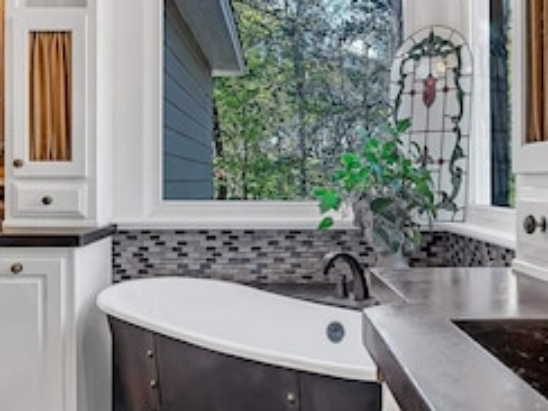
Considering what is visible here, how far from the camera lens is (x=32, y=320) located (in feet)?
9.78

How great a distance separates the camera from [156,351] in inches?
101

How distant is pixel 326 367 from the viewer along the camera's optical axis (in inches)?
78.7

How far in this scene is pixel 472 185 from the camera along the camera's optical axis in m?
3.35

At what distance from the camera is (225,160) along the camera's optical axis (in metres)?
3.69

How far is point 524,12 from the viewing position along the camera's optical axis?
1810mm

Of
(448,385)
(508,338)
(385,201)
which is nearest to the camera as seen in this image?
(448,385)

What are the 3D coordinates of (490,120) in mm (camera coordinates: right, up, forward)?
(960, 379, 3275)

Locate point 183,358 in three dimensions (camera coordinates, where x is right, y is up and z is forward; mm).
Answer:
(-289, -488, 2444)

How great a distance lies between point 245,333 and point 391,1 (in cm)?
173

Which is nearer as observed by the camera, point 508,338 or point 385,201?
point 508,338

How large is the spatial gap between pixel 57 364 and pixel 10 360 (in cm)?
18

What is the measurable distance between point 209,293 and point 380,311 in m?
2.22

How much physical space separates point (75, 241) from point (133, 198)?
2.14 feet

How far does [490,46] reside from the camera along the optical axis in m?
3.26

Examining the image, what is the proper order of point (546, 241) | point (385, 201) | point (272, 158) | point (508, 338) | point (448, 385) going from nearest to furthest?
point (448, 385) → point (508, 338) → point (546, 241) → point (385, 201) → point (272, 158)

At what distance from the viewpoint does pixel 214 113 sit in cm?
371

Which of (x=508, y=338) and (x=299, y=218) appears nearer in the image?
(x=508, y=338)

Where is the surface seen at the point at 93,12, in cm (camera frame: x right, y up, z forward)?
(-78, 84, 326)

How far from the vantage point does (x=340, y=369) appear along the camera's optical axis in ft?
6.46

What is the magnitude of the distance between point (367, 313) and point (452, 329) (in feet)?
0.53

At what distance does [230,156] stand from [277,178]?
0.84 feet

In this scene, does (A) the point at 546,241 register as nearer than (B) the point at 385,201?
Yes
